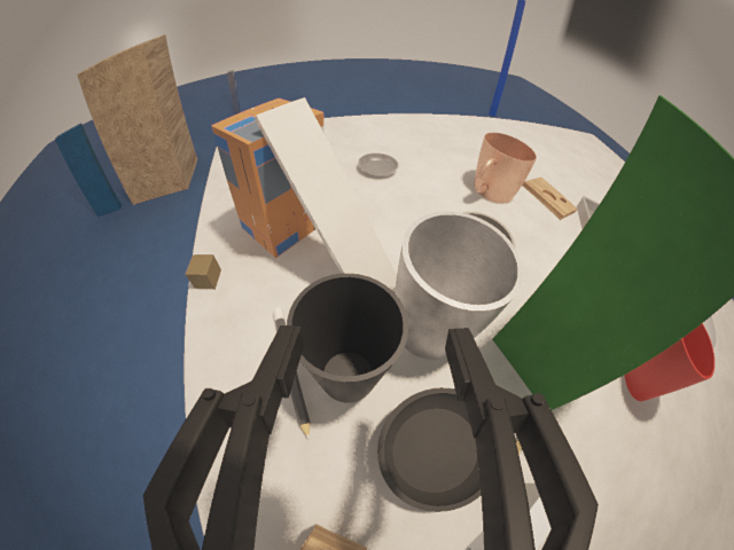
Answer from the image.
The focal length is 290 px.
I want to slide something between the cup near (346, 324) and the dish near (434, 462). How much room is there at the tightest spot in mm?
23
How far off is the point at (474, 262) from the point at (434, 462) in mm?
171
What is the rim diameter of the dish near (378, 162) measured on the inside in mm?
57
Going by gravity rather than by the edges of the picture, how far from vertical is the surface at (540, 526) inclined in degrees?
90
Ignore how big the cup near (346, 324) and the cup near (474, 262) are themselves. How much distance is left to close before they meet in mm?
14
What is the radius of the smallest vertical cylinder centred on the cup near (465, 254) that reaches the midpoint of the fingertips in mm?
100
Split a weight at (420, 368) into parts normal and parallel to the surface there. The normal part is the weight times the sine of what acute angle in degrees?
90
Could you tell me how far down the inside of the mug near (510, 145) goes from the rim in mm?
78
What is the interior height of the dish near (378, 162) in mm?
9
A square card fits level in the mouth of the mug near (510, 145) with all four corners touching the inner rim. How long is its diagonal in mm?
81
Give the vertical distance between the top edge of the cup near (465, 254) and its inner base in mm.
105
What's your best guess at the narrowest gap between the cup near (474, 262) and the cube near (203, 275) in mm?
189
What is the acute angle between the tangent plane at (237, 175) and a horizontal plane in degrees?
90
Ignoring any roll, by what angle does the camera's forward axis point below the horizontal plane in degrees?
53
